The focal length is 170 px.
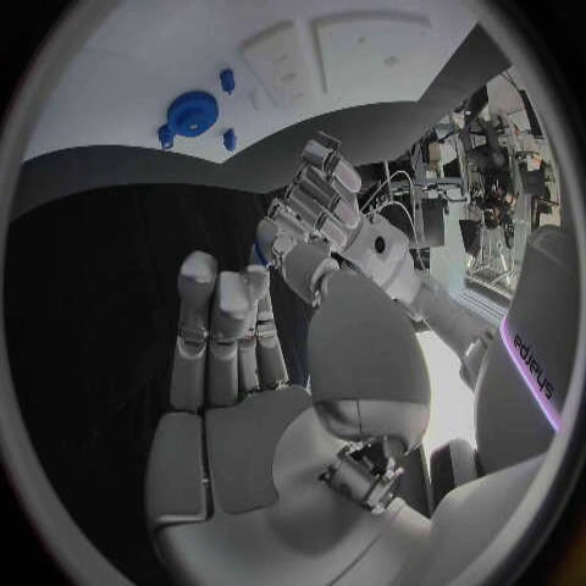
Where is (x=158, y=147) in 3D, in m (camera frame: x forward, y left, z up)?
(0.150, 0.179, 0.160)

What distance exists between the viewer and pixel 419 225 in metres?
0.931

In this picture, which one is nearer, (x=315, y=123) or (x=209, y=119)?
(x=209, y=119)

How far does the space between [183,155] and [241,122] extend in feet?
0.365

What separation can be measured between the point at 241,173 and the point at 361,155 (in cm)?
38.3

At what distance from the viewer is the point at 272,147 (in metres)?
0.301

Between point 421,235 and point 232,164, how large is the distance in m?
1.251

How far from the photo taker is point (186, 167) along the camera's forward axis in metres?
0.250

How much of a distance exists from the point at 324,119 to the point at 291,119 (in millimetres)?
64

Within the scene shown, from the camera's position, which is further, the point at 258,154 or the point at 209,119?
the point at 258,154

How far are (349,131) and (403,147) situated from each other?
242 mm

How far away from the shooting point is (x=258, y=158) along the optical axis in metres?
0.337

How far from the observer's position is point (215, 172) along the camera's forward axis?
330 millimetres

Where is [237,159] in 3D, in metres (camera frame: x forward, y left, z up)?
(0.307, 0.110, 0.233)

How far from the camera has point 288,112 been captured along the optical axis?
191 millimetres

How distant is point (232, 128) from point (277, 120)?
71 mm

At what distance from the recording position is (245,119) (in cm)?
18.1

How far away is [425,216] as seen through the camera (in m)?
0.914

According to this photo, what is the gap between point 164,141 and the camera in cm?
13.0

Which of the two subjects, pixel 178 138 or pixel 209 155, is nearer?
pixel 178 138

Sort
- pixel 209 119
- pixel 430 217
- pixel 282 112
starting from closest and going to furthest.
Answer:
pixel 209 119, pixel 282 112, pixel 430 217

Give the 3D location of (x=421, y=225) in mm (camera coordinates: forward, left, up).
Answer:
(910, -955, 381)

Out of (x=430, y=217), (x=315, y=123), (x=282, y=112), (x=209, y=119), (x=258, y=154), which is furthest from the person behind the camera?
(x=430, y=217)
